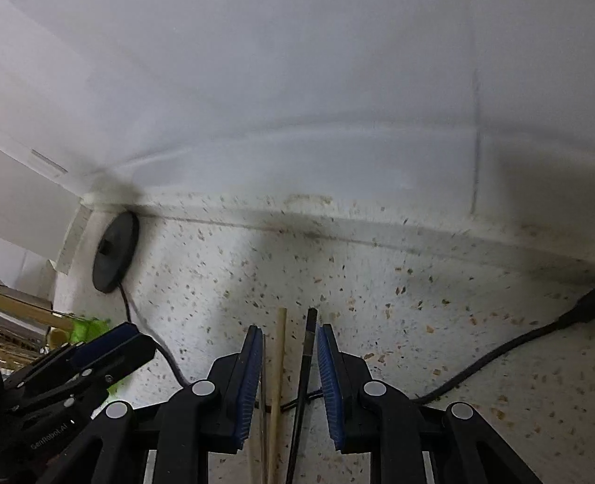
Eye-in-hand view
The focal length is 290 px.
### Which one is more distant from the lens: the surface at (476, 271) or the surface at (368, 238)?
The surface at (368, 238).

### Give me the direct distance from the surface at (68, 107) to the surface at (476, 271). Measure in millimetres.
380 mm.

### closer to camera: the surface at (321, 171) or the surface at (153, 333)?
The surface at (321, 171).

### Would you say the surface at (465, 50) sits under 30 mm away from the camera? True or false?
False.

